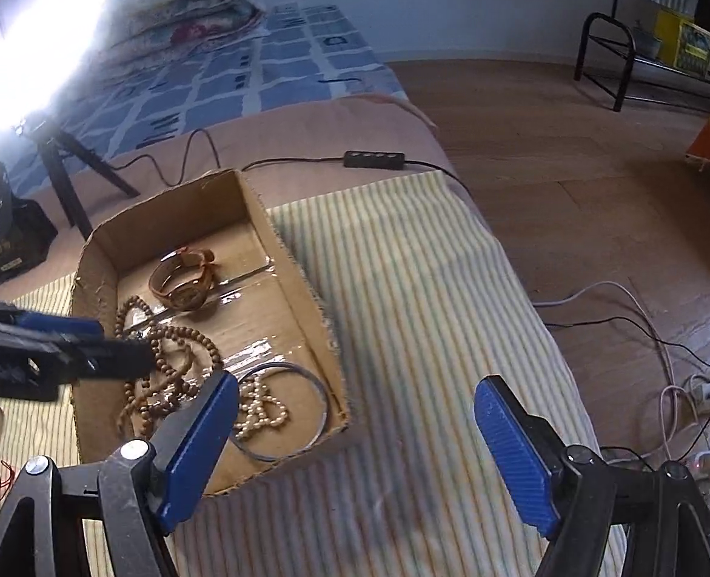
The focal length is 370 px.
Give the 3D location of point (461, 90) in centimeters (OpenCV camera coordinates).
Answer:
(40.8, -75.1, 123.5)

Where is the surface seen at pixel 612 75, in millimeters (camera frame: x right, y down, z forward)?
(1363, -1103, 1373)

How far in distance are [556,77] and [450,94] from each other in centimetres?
64.5

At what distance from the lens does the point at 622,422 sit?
50.1cm

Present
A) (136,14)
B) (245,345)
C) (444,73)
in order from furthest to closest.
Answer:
(444,73), (136,14), (245,345)

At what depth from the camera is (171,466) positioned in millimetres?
68

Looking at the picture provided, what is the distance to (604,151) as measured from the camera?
3.169 ft

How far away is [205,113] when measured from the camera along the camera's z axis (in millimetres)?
580

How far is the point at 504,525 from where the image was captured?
18.8cm

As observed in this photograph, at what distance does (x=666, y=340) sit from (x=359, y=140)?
72.0 centimetres

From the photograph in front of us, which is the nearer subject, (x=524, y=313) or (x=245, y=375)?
(x=245, y=375)

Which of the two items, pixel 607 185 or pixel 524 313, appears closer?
pixel 524 313

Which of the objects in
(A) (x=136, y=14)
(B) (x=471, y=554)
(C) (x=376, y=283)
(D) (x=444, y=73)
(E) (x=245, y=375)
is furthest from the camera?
(D) (x=444, y=73)

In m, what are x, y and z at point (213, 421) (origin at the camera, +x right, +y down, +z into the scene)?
(-0.038, 0.036, 0.092)

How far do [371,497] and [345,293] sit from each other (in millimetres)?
158

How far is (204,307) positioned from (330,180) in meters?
0.195

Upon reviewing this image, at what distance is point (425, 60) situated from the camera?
1.440 m

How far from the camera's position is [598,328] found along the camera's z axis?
613 millimetres

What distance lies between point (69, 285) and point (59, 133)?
17.5 cm

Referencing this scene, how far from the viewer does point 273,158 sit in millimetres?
430

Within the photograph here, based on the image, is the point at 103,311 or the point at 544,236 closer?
the point at 103,311

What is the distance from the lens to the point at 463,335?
27.1cm

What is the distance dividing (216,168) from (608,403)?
2.377 feet
